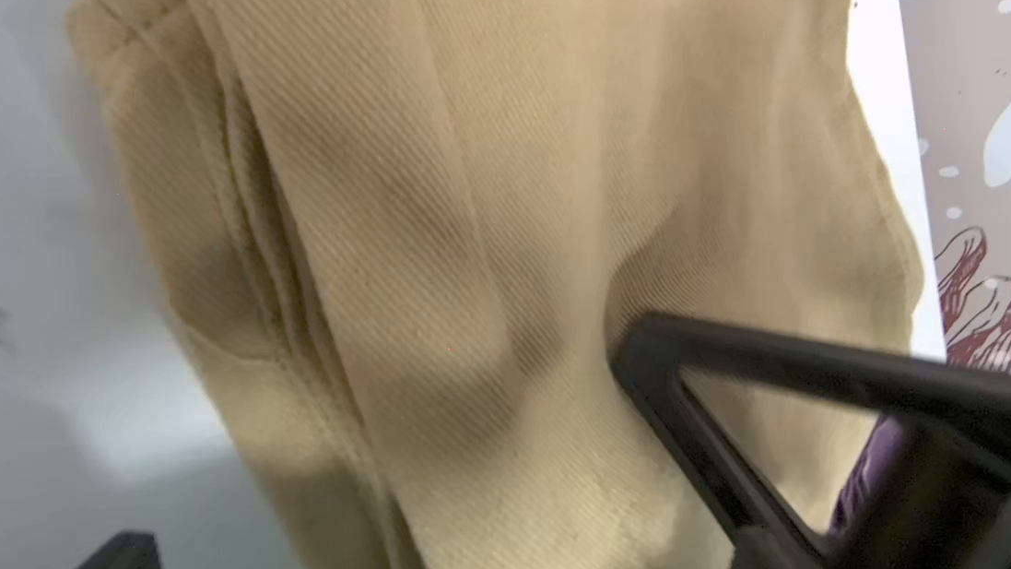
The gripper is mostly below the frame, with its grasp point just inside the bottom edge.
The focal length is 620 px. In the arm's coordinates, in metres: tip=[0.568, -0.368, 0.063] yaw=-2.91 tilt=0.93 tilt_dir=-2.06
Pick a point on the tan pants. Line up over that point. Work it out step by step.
Tan pants: pixel (485, 143)
Where the gripper would land: (415, 540)
Offset right in the image ≈ 0.007 m
Offset up in the image ≈ 0.062 m
Image right, in the arm's axes = (cos(yaw), sin(yaw)) = (cos(-2.91), sin(-2.91)) = (-0.973, -0.230)
Image up, in the arm's axes = (-sin(yaw), cos(yaw)) = (0.230, -0.973)
Move = offset right × image right + offset up × image up = 0.007 × (-0.973, -0.230) + 0.062 × (0.230, -0.973) = (0.007, -0.062) m
New position = tip + move = (0.568, -0.368) + (0.007, -0.062) = (0.575, -0.430) m
Length of the move = √(0.007² + (-0.062)²) = 0.062 m
Lined up already (within 0.02 m)? 0.062 ≥ 0.02, so no
